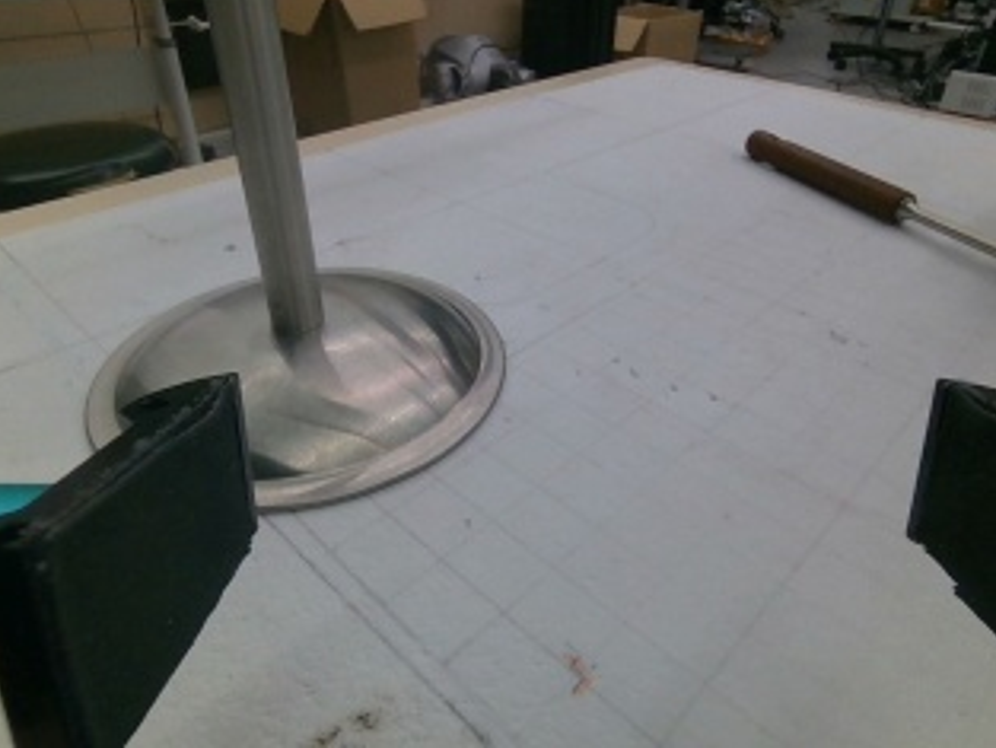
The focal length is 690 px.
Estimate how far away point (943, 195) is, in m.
0.446
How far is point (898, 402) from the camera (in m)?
0.258
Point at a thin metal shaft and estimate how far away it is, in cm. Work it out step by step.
Pixel: (275, 135)
Edge pixels: (238, 163), (298, 153)
Span in pixels = √((298 - 238)² + (163 - 153)²) = 61 px
Physical span ≈ 1.9 cm
Depth = focal length · physical span / span in pixels = 690 · 1.9 / 61 = 21.5 cm
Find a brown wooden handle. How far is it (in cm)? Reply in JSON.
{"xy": [870, 195], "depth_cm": 40.0}
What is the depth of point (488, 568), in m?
0.187
